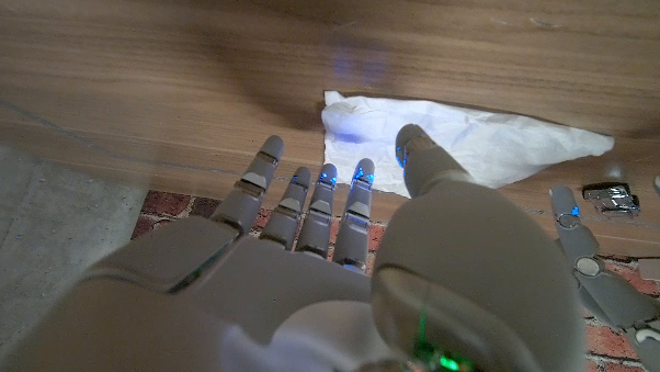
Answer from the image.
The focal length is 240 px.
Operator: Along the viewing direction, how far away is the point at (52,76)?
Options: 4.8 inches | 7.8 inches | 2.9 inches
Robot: 7.8 inches
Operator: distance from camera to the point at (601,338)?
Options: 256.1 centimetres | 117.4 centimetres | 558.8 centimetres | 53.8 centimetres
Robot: 53.8 centimetres
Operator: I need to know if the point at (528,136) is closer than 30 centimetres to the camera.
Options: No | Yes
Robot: Yes
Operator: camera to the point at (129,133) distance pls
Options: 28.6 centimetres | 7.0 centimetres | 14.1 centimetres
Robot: 28.6 centimetres
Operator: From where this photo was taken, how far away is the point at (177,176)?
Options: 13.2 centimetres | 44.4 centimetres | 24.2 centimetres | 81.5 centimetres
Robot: 44.4 centimetres
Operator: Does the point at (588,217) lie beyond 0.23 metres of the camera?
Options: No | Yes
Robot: Yes
